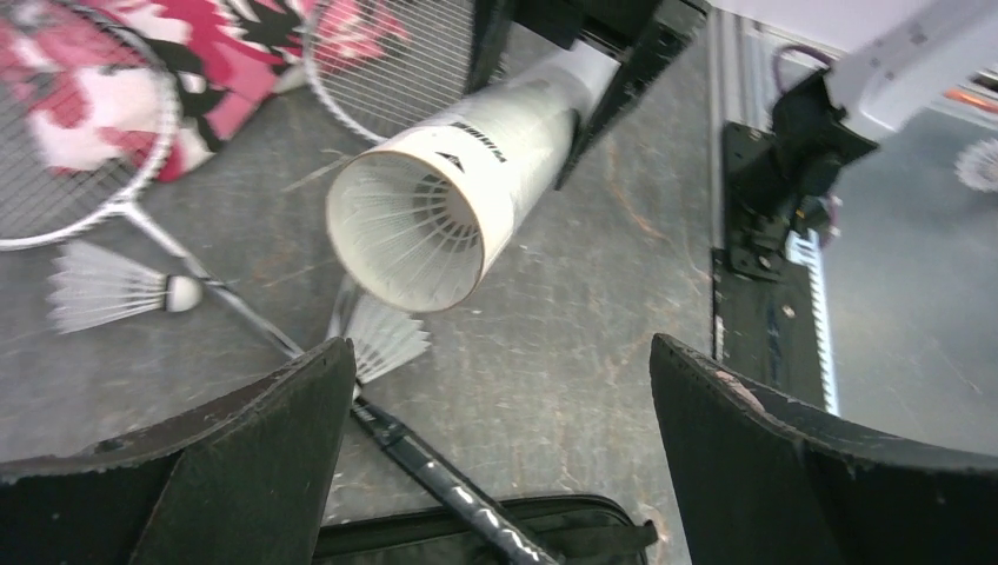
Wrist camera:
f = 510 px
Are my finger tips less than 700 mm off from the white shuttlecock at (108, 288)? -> Yep.
